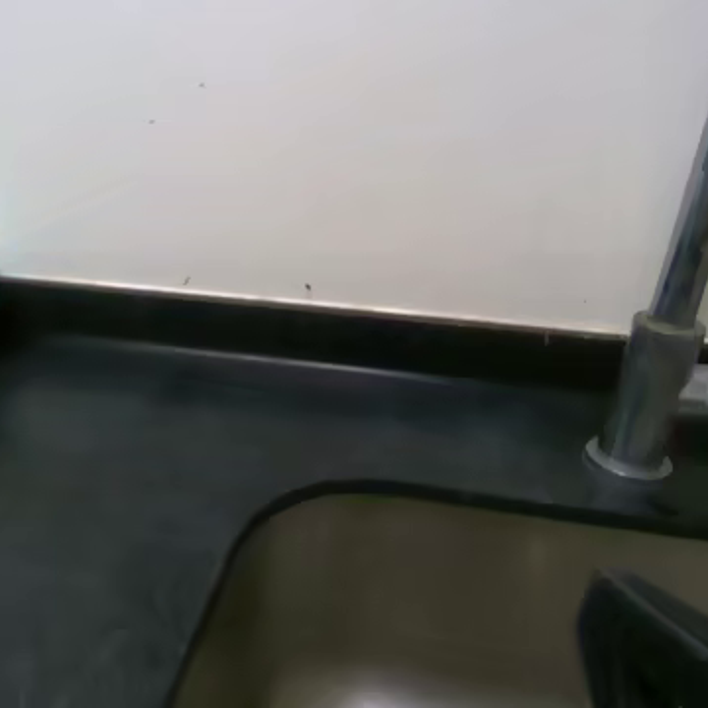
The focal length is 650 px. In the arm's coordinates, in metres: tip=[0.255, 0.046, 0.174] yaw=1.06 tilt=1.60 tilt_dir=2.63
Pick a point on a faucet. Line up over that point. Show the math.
Faucet: at (669, 386)
Where the gripper would land: below the image
Error right in the image ≈ 0.218 m
Error up in the image ≈ 0.246 m
Image right, in the arm's axes = (cos(yaw), sin(yaw)) = (cos(1.06), sin(1.06)) = (0.489, 0.872)
Image up, in the arm's axes = (-sin(yaw), cos(yaw)) = (-0.872, 0.489)
Move = error right · image right + error up · image up = 0.218 · (0.489, 0.872) + 0.246 · (-0.872, 0.489) = (-0.108, 0.310) m
New position = tip + move = (0.255, 0.046) + (-0.108, 0.310) = (0.147, 0.356) m
Distance to move = √((-0.108)² + 0.310²) = 0.328 m
Lined up before the move (within 0.02 m)? 0.328 ≥ 0.02, so no
